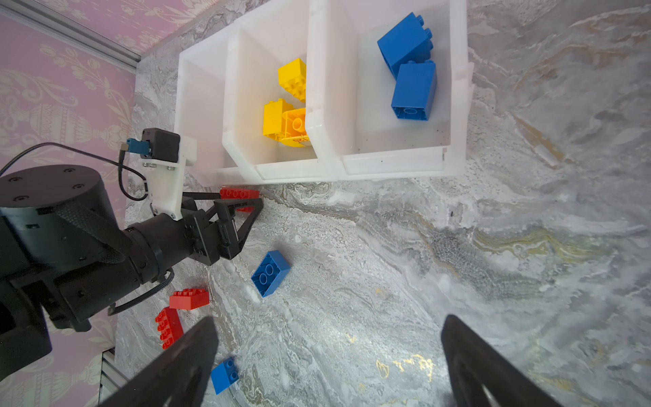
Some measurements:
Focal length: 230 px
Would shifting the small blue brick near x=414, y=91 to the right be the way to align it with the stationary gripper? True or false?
False
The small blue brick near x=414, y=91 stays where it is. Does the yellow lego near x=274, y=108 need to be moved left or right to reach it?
right
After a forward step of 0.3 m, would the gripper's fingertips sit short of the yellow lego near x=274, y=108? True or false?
False
